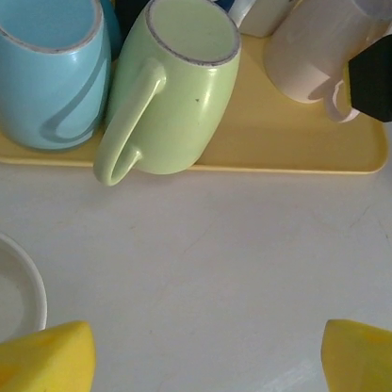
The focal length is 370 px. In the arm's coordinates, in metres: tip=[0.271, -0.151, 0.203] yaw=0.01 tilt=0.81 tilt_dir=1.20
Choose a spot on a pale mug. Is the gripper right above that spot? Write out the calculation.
Pale mug: at (325, 34)
Going straight down, the gripper lands at: (114, 321)
Error right in the picture ≈ 0.143 m
Error up in the picture ≈ 0.216 m
Picture right, in the arm's axes = (cos(yaw), sin(yaw)) = (cos(0.01), sin(0.01)) = (1.000, 0.010)
Picture up, in the arm's axes = (-sin(yaw), cos(yaw)) = (-0.010, 1.000)
Move = error right × picture right + error up × picture up = 0.143 × (1.000, 0.010) + 0.216 × (-0.010, 1.000) = (0.141, 0.217) m
New position = tip + move = (0.271, -0.151) + (0.141, 0.217) = (0.412, 0.066) m
Length of the move = √(0.141² + 0.217²) = 0.259 m
Lined up (within 0.02 m)? 0.259 ≥ 0.02, so no
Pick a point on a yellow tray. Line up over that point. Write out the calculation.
Yellow tray: at (276, 147)
Going straight down, the gripper lands at: (114, 321)
Error right in the picture ≈ 0.140 m
Error up in the picture ≈ 0.150 m
Picture right, in the arm's axes = (cos(yaw), sin(yaw)) = (cos(0.01), sin(0.01)) = (1.000, 0.010)
Picture up, in the arm's axes = (-sin(yaw), cos(yaw)) = (-0.010, 1.000)
Move = error right × picture right + error up × picture up = 0.140 × (1.000, 0.010) + 0.150 × (-0.010, 1.000) = (0.139, 0.151) m
New position = tip + move = (0.271, -0.151) + (0.139, 0.151) = (0.410, 0.000) m
Length of the move = √(0.139² + 0.151²) = 0.205 m
Already lined up (within 0.02 m)? 0.205 ≥ 0.02, so no
